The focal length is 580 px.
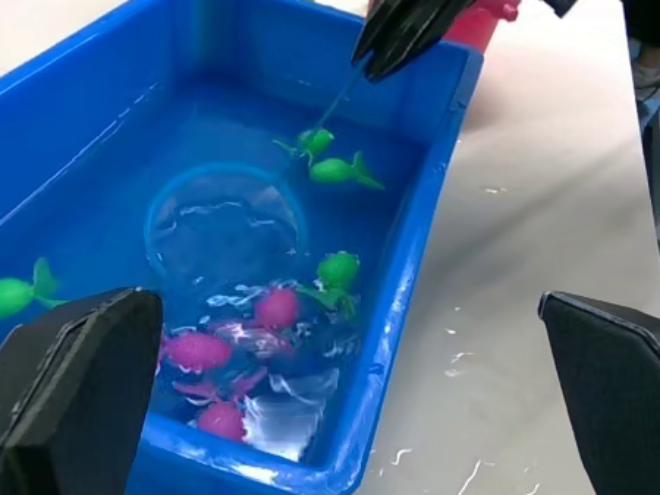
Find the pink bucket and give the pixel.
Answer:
(473,24)

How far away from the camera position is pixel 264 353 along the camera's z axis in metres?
0.239

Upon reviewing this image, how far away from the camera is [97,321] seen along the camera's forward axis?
0.074 metres

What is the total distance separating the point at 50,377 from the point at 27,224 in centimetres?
22.7

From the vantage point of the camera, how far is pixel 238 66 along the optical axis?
15.25 inches

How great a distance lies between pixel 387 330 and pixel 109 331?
0.128 m

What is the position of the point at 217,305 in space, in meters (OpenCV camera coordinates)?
(-0.049, 0.025, 0.252)

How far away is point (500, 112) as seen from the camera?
0.482 meters

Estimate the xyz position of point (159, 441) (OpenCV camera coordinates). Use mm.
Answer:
(-44, 50, 147)

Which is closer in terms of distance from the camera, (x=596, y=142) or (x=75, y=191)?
(x=75, y=191)

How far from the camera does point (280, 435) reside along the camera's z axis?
22.1 centimetres

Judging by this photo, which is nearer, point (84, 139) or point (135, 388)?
point (135, 388)

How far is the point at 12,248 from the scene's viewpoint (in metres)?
0.253

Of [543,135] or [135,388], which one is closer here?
[135,388]

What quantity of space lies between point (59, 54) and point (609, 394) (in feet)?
0.869

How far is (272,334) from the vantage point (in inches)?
9.65

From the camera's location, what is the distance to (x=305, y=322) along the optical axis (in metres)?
0.254
